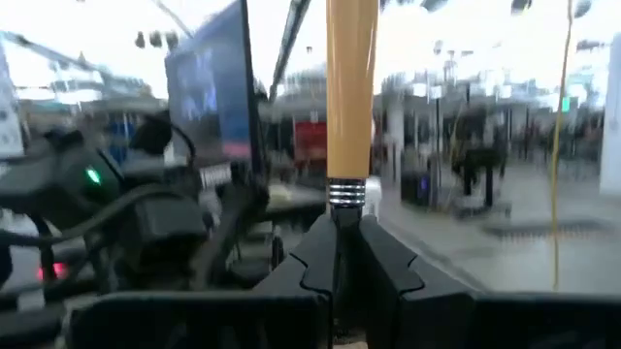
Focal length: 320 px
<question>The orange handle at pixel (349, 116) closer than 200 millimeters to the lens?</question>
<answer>Yes.</answer>
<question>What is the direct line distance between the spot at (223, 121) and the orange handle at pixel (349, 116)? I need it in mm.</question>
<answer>Around 867 millimeters.</answer>
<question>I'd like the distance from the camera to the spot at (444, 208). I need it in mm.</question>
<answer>Around 4182 millimeters.</answer>
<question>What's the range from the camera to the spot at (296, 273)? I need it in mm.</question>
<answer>Around 66 millimeters.</answer>
